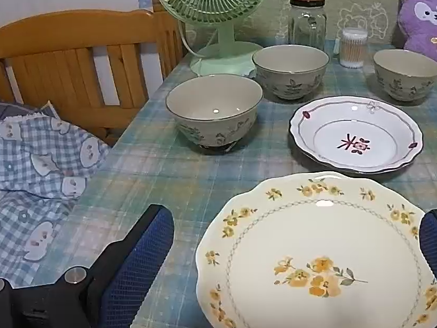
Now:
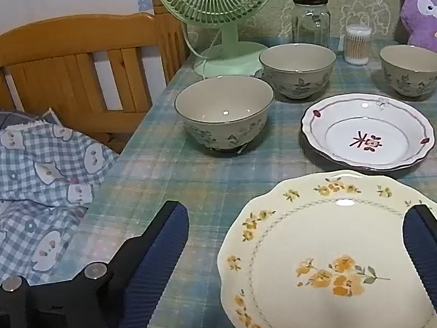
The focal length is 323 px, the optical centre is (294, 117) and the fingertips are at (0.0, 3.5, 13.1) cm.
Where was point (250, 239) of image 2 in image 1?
[230, 235]
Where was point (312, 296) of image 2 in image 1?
[288, 294]
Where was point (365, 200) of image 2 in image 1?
[348, 202]
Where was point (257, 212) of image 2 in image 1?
[238, 209]
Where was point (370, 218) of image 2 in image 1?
[351, 220]
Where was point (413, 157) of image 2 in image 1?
[399, 161]
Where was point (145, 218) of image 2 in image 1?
[132, 212]
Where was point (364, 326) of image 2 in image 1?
[338, 327]
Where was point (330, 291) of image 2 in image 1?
[307, 291]
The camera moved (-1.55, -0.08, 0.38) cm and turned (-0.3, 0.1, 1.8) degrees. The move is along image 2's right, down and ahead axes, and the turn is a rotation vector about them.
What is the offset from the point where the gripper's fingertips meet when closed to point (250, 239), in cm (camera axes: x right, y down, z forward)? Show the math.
In image 1: (230, 235)
Lens distortion: too large to triangulate
Depth ≈ 27.2 cm
Right of the camera ≈ -3.9 cm
Down from the camera ≈ 10.9 cm
From the fingertips = (right, down, depth) − fingertips = (-3.9, 10.9, 27.2) − (0.0, 3.5, 13.1) = (-3.9, 7.4, 14.1) cm
Is that point where the fingertips would close? no
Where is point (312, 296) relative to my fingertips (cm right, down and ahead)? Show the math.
In image 1: (288, 294)
Lens distortion: too large to triangulate
Depth ≈ 23.6 cm
Right of the camera ≈ 1.4 cm
Down from the camera ≈ 14.7 cm
From the fingertips = (right, down, depth) − fingertips = (1.4, 14.7, 23.6) − (0.0, 3.5, 13.1) = (1.4, 11.2, 10.5) cm
Is that point where the fingertips would close? no
